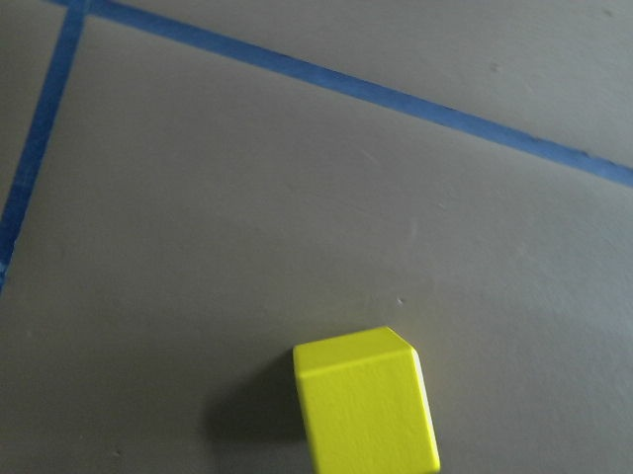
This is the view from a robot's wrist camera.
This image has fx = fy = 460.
Query: Depth to the spot at 349,202, please.
a) 0.121 m b) 0.229 m
Result: b)
Query: how far away is the spot at 229,17 from the camera in this shot
a) 0.225 m b) 0.123 m
Result: a)
Query: So how far away from us is the spot at 243,200 in this picture?
a) 0.224 m b) 0.342 m
Result: a)
